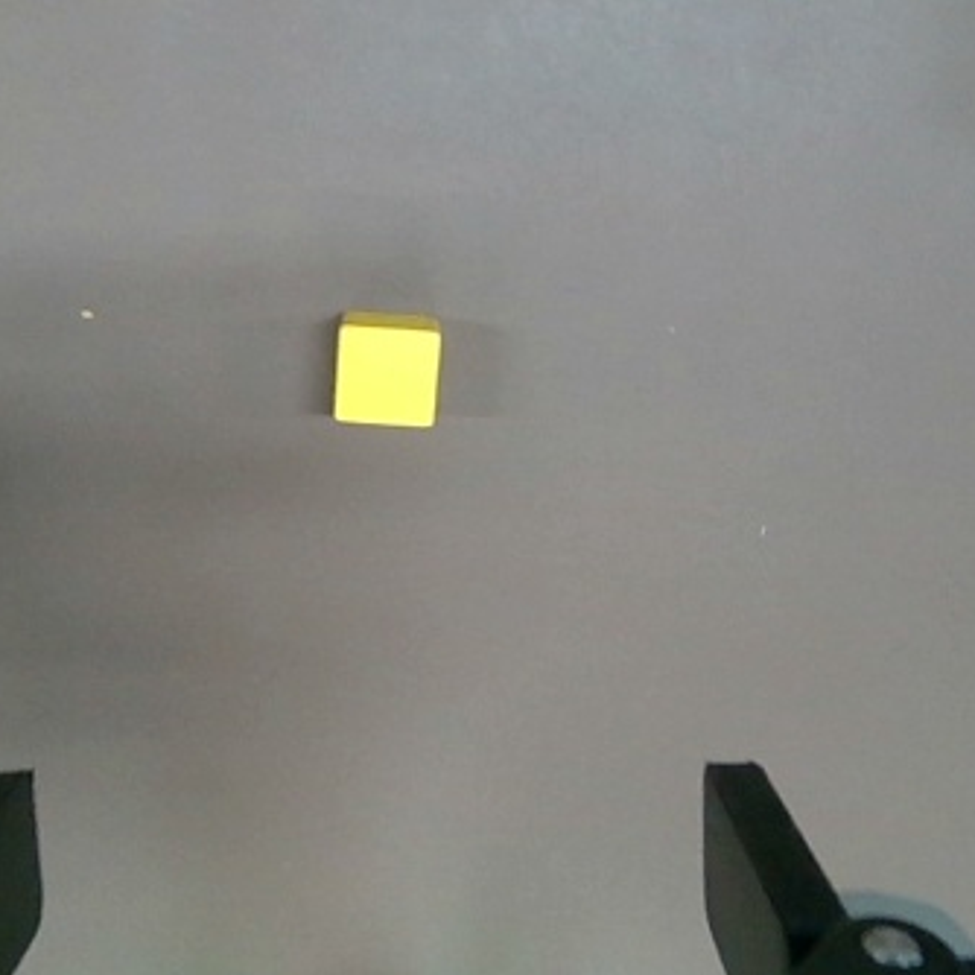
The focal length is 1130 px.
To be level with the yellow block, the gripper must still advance 40 cm.
